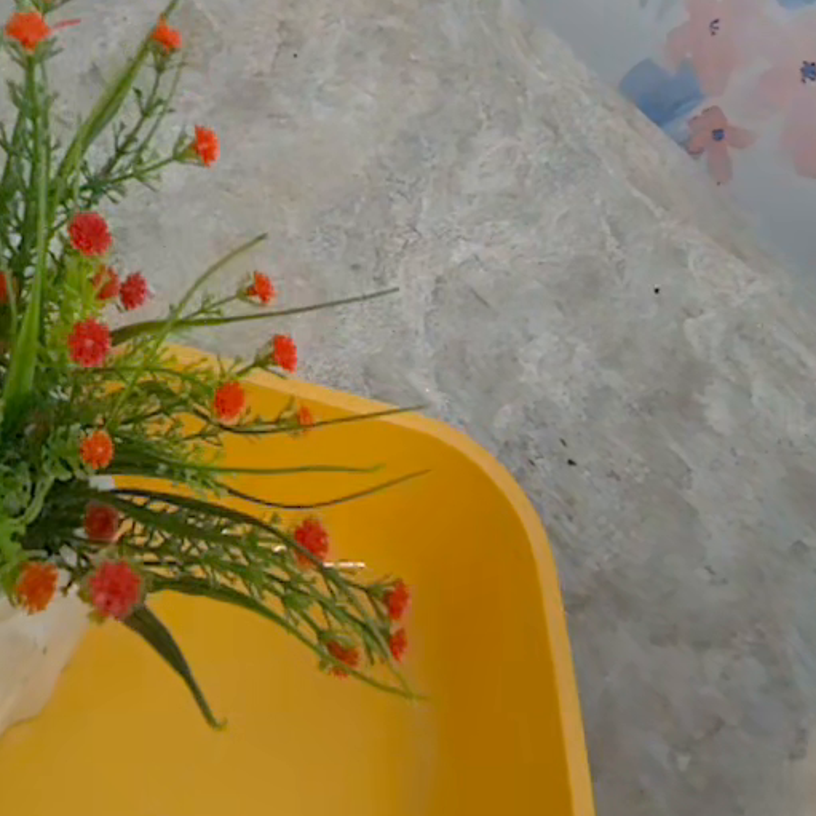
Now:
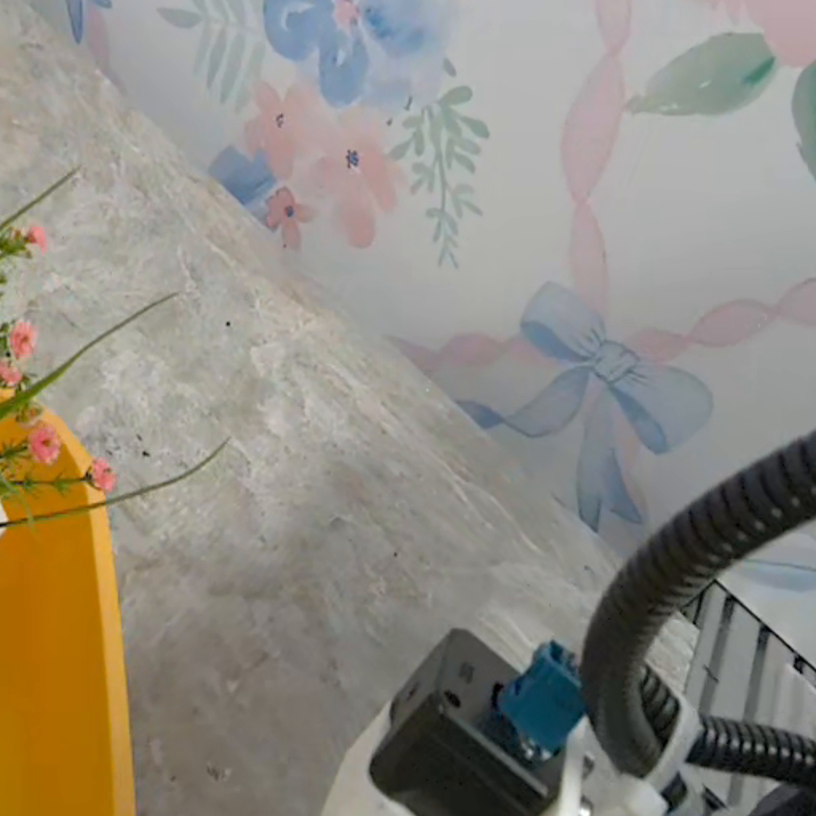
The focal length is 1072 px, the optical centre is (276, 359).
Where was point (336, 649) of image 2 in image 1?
[805, 715]
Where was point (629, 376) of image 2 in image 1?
out of view
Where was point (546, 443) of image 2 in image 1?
out of view
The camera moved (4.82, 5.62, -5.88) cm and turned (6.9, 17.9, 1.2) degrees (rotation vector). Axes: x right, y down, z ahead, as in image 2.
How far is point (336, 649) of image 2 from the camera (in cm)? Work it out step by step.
In image 1: (805, 715)
Lens distortion: small, but non-square pixels can throw off triangulation
Depth by eye ≈ 52.5 cm
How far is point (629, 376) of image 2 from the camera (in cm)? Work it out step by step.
In image 1: out of view, so can't triangulate
Depth by eye ≈ 75.7 cm
